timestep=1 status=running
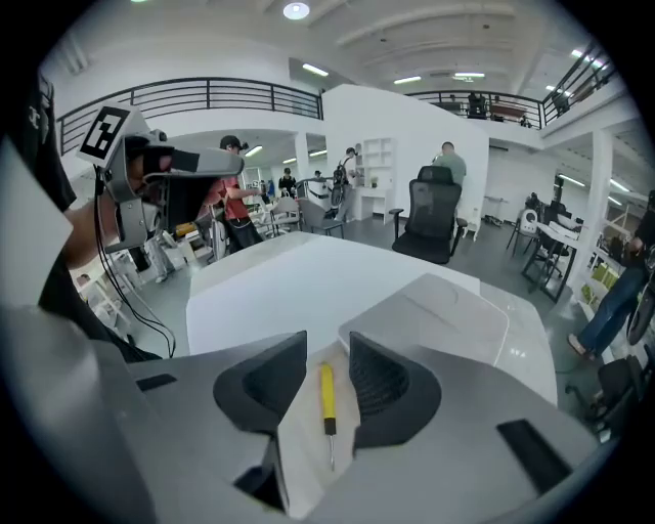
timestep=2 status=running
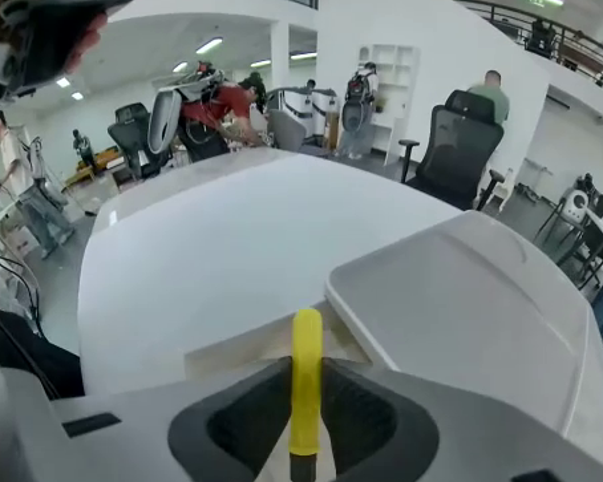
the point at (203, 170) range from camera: 2 ft
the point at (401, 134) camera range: 10 ft
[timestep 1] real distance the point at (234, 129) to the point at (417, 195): 12 ft
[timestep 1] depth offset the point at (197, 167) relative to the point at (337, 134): -11 ft
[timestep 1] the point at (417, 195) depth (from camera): 4 ft
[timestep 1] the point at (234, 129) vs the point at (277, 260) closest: The point at (277, 260)
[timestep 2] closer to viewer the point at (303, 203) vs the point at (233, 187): The point at (303, 203)
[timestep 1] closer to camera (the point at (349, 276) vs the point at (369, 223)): The point at (349, 276)
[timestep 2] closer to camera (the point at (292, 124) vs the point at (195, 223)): The point at (195, 223)
